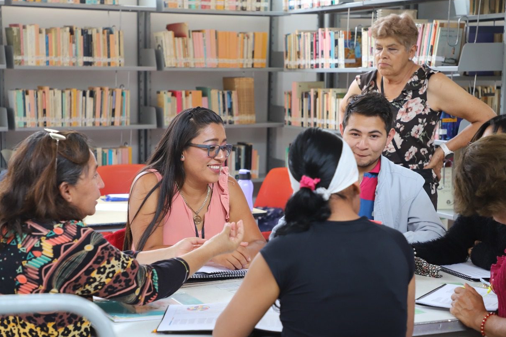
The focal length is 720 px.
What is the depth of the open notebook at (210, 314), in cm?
171.3
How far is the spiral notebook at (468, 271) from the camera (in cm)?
224.2
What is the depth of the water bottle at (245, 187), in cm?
345.5
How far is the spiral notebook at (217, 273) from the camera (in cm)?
221.1
